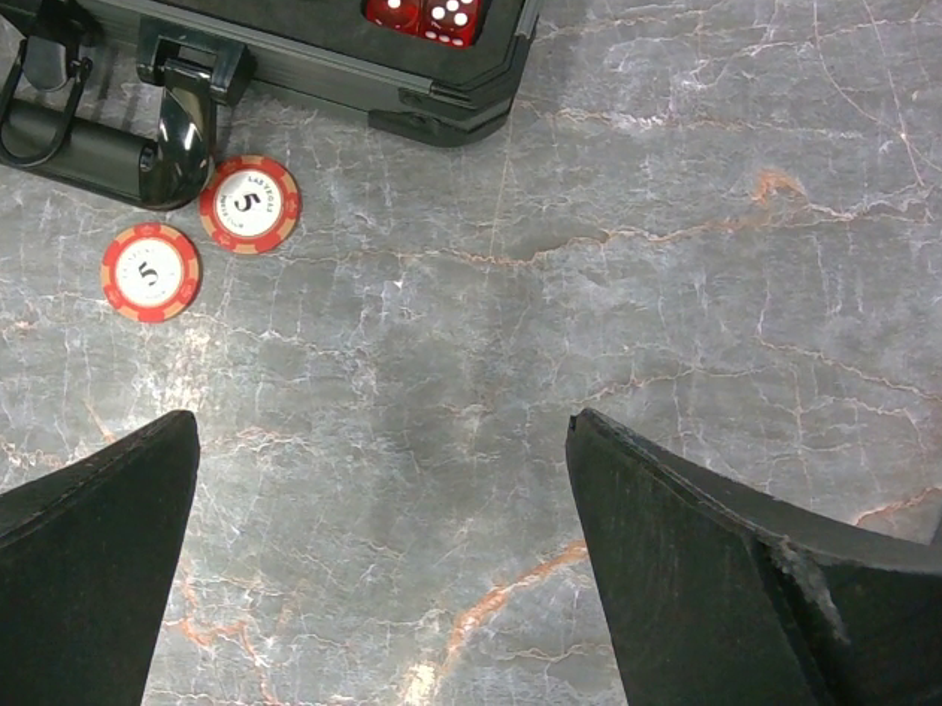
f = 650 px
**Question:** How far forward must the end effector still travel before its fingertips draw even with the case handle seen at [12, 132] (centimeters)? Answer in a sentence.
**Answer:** Along the gripper's pointing direction, the case handle seen at [12, 132] lies ahead of the fingertips by 13.3 centimeters.

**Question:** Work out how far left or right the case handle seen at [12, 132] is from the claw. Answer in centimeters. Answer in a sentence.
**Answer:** To line the gripper up with the case handle seen at [12, 132], it needs to move 13.9 centimeters to the left.

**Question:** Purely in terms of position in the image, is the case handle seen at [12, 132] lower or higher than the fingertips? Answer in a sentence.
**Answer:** The case handle seen at [12, 132] is higher in the image.

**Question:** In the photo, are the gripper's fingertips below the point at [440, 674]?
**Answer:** No.

